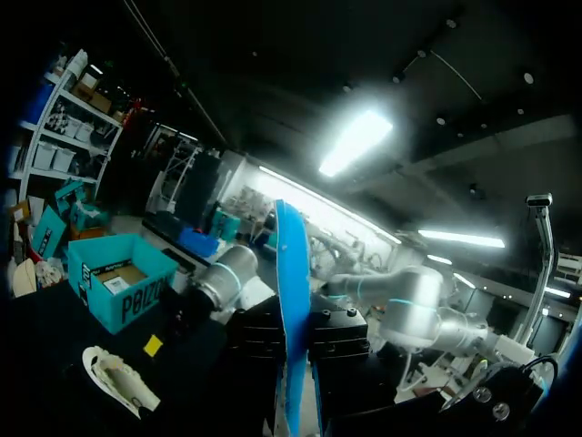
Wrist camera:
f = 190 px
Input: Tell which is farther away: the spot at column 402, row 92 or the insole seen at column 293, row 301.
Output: The spot at column 402, row 92 is the more distant one.
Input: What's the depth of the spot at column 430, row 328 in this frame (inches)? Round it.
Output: Around 10 in.
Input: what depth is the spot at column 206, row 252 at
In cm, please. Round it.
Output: Around 143 cm.
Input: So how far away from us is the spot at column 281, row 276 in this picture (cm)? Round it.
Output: It's roughly 9 cm from the lens.
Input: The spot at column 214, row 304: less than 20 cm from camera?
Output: no
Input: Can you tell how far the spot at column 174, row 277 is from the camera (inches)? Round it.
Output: About 27 in from the camera.
